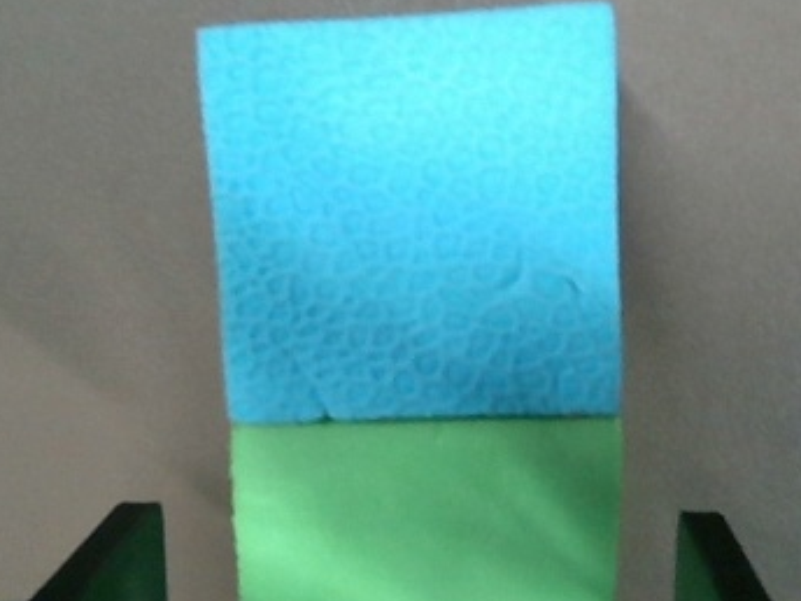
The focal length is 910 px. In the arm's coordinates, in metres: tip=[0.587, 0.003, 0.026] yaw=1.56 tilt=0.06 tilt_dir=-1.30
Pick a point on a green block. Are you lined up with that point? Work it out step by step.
Green block: at (424, 595)
Where the gripper would land: (421, 558)
Error right in the picture ≈ 0.004 m
Error up in the picture ≈ 0.006 m (as if seen from straight overhead; perspective puts the point's pixel below the landing spot)
Picture right, in the arm's axes = (cos(yaw), sin(yaw)) = (cos(1.56), sin(1.56)) = (0.011, 1.000)
Picture up, in the arm's axes = (-sin(yaw), cos(yaw)) = (-1.000, 0.011)
Move = error right × picture right + error up × picture up = 0.004 × (0.011, 1.000) + 0.006 × (-1.000, 0.011) = (-0.006, 0.004) m
New position = tip + move = (0.587, 0.003) + (-0.006, 0.004) = (0.581, 0.007) m
Length of the move = √((-0.006)² + 0.004²) = 0.007 m
Lined up (within 0.02 m)? 0.007 < 0.02, so yes
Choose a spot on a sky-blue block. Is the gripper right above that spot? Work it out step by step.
Sky-blue block: at (410, 215)
Where the gripper would land: (421, 558)
Error right in the picture ≈ 0.003 m
Error up in the picture ≈ 0.065 m
Picture right, in the arm's axes = (cos(yaw), sin(yaw)) = (cos(1.56), sin(1.56)) = (0.011, 1.000)
Picture up, in the arm's axes = (-sin(yaw), cos(yaw)) = (-1.000, 0.011)
Move = error right × picture right + error up × picture up = 0.003 × (0.011, 1.000) + 0.065 × (-1.000, 0.011) = (-0.065, 0.004) m
New position = tip + move = (0.587, 0.003) + (-0.065, 0.004) = (0.522, 0.007) m
Length of the move = √((-0.065)² + 0.004²) = 0.065 m
Lined up (within 0.02 m)? 0.065 ≥ 0.02, so no
